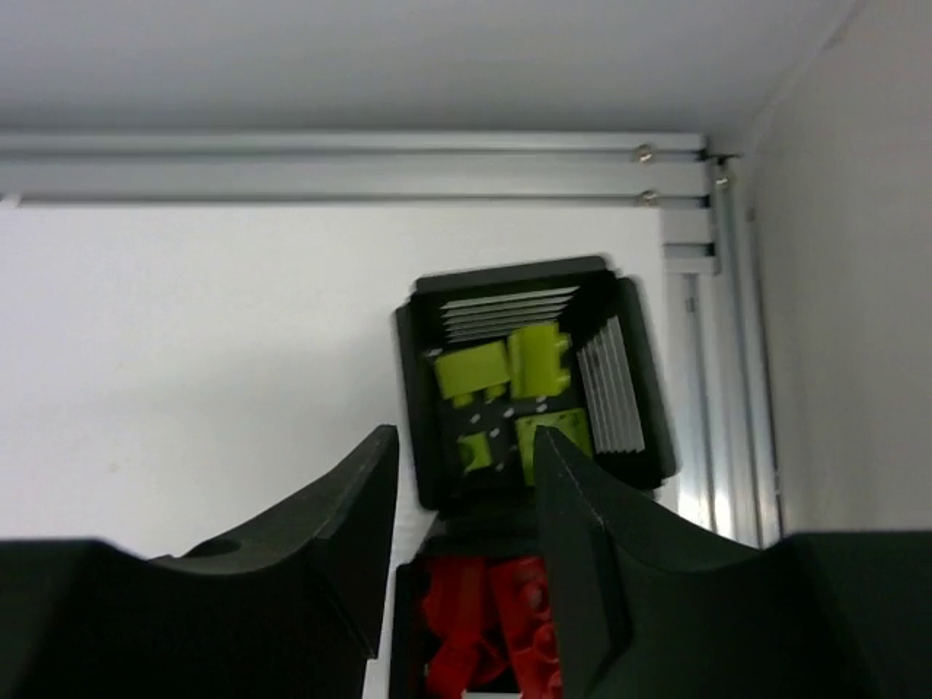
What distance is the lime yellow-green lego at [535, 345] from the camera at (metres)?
0.25 m.

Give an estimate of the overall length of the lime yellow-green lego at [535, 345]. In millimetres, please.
30 mm.

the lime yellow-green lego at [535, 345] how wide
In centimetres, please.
2 cm.

